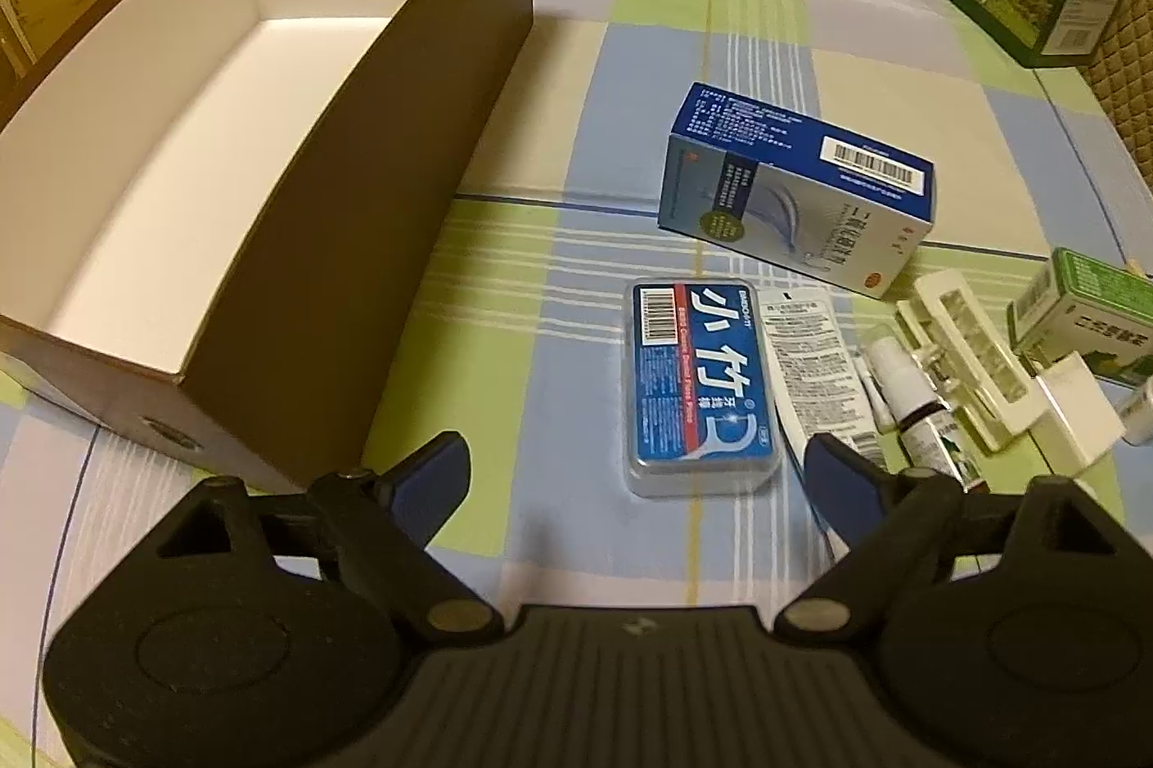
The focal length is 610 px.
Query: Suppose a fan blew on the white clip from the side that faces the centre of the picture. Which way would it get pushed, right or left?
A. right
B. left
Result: A
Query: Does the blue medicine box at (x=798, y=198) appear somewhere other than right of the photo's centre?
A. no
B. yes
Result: A
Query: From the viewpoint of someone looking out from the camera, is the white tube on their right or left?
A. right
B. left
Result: A
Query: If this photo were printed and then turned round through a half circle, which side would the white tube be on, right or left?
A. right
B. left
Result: B
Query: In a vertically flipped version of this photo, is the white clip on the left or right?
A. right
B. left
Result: A
